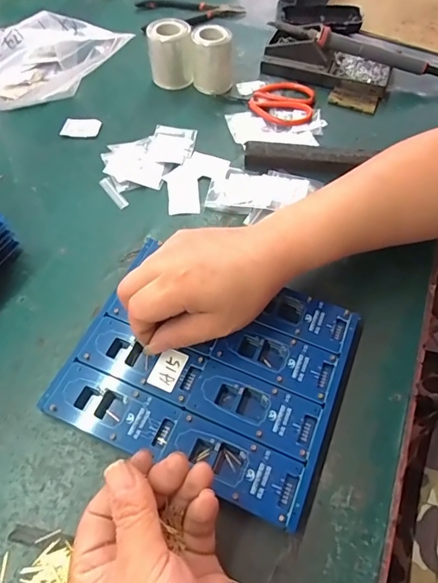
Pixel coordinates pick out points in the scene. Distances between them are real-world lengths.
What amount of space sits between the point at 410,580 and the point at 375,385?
133mm

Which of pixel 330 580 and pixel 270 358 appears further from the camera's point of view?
pixel 270 358

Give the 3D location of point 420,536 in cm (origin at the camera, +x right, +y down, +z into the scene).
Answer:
(14.7, 17.5, 34.5)

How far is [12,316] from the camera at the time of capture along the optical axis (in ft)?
1.274

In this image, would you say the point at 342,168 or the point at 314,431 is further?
the point at 342,168

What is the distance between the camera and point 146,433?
32.7cm

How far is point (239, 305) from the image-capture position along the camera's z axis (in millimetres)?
315

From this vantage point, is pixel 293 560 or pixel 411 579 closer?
pixel 293 560

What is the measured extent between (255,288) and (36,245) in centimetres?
22.8

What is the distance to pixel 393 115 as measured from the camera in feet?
1.683

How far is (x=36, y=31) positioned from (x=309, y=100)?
0.987 feet

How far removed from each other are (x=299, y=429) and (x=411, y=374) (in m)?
0.105

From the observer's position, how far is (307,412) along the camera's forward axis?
0.332 metres

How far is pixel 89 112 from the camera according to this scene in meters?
0.519

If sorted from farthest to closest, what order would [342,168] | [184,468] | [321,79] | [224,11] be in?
[224,11] → [321,79] → [342,168] → [184,468]

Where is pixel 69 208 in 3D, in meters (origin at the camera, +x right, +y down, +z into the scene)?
(-0.146, -0.084, 0.450)

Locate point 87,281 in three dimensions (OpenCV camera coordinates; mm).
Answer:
(-114, -11, 406)

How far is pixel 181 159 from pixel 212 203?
7.0cm

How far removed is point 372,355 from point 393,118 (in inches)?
11.89

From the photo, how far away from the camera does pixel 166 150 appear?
48.0 centimetres

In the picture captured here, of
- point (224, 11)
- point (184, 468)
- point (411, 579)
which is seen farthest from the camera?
point (224, 11)

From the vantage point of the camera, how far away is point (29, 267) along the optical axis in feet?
1.361

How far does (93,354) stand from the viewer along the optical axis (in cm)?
35.6
